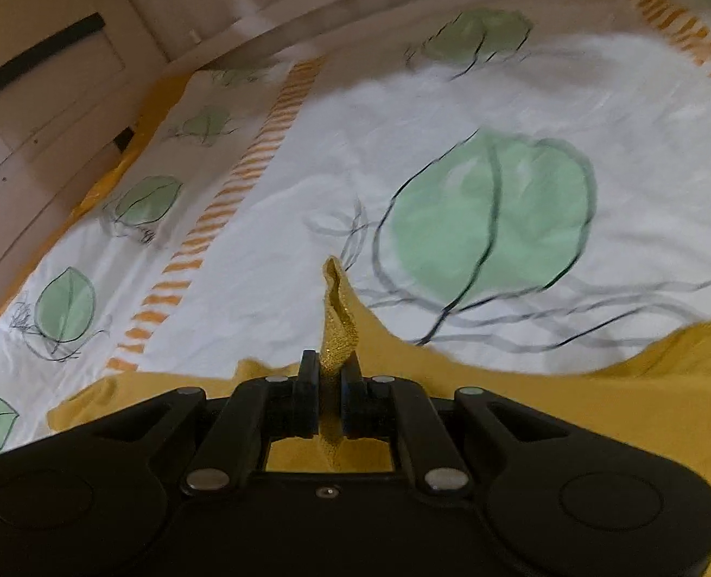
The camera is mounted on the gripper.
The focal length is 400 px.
Q: Tell which is farther away: point [602, 315] or point [279, 116].
A: point [279, 116]
Q: What's the spatial distance between point [213, 7] and point [610, 362] in millimetres?
A: 1257 millimetres
Q: Looking from the camera, how much further away is point [204, 278] than point [571, 457] in millimetres?
A: 446 millimetres
Q: What's the z-distance of point [610, 362] from the camera in millimetres?
A: 221 millimetres
Q: Point [489, 303] and point [213, 7]: which of them is farther from the lens?
A: point [213, 7]
